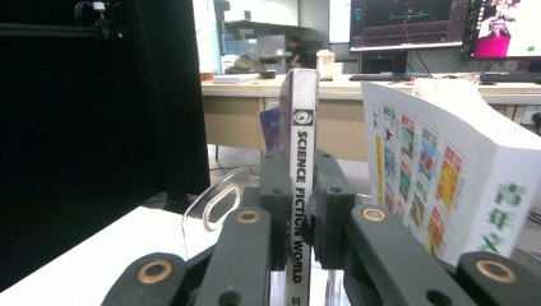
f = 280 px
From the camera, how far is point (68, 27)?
108.1 cm
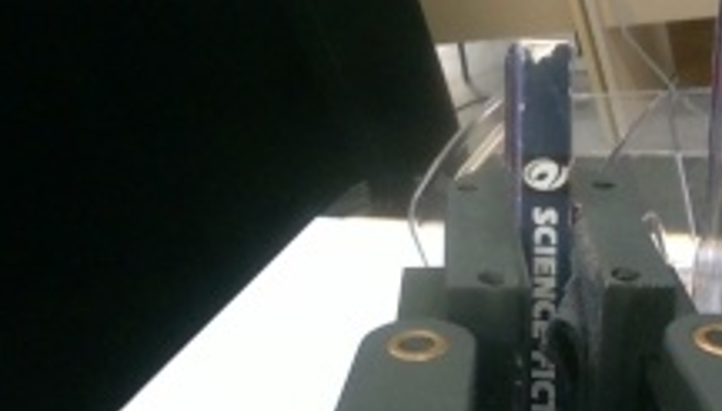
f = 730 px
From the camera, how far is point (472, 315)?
7.8 cm
